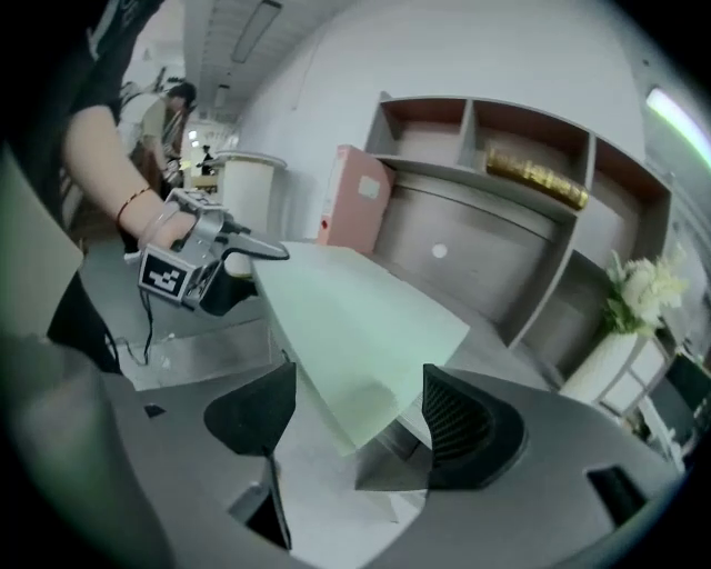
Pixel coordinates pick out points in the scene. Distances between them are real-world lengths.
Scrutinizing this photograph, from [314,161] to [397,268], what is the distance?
2.768 feet

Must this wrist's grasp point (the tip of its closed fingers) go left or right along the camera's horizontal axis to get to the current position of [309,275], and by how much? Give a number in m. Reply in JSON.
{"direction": "left", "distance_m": 0.057}

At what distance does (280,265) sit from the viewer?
0.724ft

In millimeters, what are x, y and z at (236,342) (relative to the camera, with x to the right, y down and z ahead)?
(-586, 281, 692)

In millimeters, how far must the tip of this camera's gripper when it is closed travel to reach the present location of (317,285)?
118

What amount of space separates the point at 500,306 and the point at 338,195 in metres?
0.572

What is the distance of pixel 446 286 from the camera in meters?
0.520

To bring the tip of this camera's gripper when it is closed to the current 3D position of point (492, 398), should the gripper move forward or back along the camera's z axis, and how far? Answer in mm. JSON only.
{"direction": "back", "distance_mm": 66}

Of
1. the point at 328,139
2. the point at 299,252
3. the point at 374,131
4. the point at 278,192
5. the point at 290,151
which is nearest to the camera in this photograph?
the point at 299,252

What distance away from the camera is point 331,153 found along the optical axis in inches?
30.23

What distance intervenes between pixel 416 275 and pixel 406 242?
0.123 metres

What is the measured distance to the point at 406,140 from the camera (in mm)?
497

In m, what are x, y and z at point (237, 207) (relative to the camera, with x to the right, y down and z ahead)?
(-0.666, -0.433, 0.773)

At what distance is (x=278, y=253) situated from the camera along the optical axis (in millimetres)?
227

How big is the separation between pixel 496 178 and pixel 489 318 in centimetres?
39.0

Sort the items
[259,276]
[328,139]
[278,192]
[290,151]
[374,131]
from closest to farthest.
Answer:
[259,276]
[374,131]
[328,139]
[290,151]
[278,192]

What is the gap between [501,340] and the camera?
33.6 cm

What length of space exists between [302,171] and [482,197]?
1055 mm

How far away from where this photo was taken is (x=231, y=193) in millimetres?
731

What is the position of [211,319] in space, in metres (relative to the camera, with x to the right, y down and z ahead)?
(-0.667, 0.159, 0.624)

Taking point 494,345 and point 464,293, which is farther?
point 464,293

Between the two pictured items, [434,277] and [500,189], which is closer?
[500,189]

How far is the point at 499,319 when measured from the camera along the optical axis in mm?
415

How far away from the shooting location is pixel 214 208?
16.8 centimetres

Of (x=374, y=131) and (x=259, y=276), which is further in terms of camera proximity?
(x=374, y=131)

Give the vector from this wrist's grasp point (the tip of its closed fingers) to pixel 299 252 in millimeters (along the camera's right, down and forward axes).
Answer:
(-93, -109, 176)

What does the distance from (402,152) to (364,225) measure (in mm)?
319
